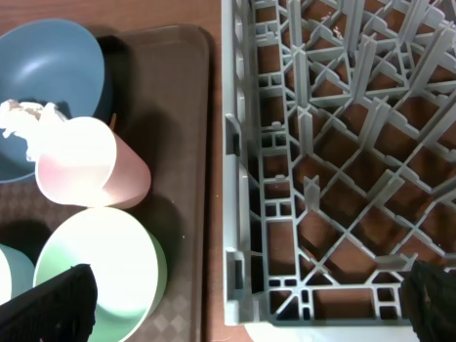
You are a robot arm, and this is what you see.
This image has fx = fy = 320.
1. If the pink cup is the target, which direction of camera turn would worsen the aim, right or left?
right
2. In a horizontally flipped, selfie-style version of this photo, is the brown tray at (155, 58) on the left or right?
right
